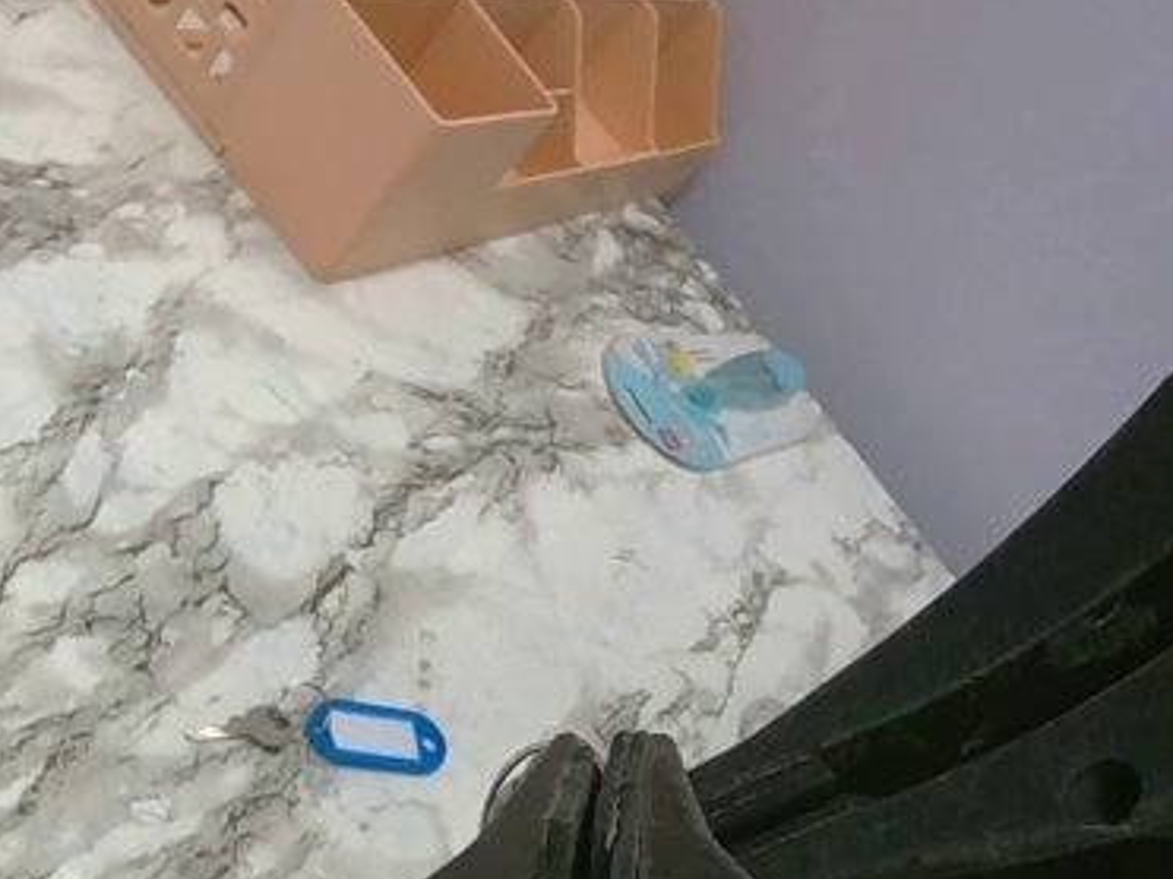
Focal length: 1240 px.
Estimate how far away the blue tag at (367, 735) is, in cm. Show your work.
Physical size ≈ 4.8 cm
Opposite edges: (304, 726), (448, 748)
Size in pixels = √((448 − 304)² + (748 − 726)²) = 146 px
Depth = focal length × physical size / size in pixels = 1240 × 4.8 / 146 = 40.8 cm
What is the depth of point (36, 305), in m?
0.389
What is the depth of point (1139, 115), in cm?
63.6
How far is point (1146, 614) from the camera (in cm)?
16.0
